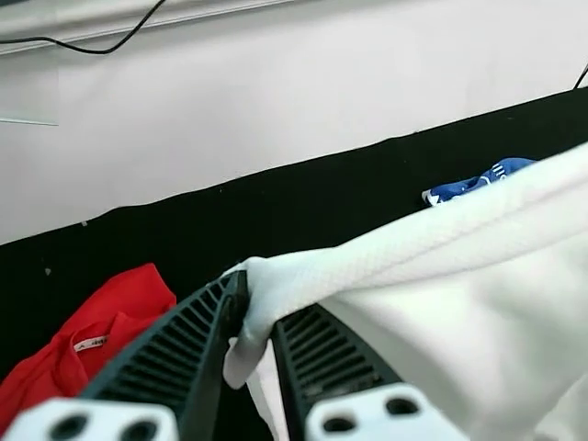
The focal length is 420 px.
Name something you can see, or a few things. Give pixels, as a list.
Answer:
- cloth (441, 275)
- red shirt (86, 340)
- blue shirt (478, 183)
- white wall (277, 100)

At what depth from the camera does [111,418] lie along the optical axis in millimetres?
70

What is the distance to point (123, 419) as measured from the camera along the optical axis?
2.75 inches

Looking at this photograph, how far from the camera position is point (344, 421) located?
0.074 m
